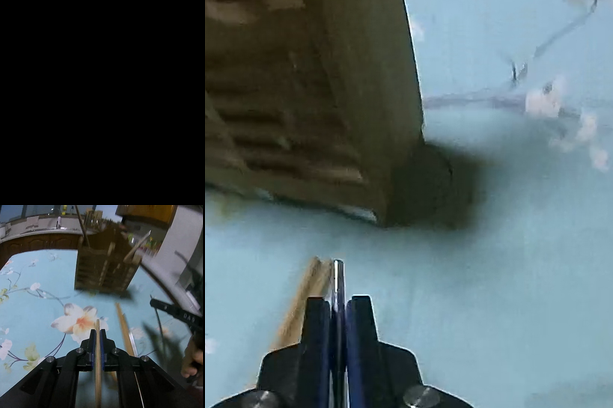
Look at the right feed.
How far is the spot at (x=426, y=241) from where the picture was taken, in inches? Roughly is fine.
Looks like 8in.
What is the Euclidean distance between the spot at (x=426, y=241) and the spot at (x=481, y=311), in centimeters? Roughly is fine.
Just about 4cm.
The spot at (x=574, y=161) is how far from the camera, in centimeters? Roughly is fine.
22cm or so.
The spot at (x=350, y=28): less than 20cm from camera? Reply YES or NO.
YES
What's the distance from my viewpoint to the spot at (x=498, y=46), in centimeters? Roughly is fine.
Somewhere near 30cm.
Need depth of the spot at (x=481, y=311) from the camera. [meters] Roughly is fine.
0.18m.
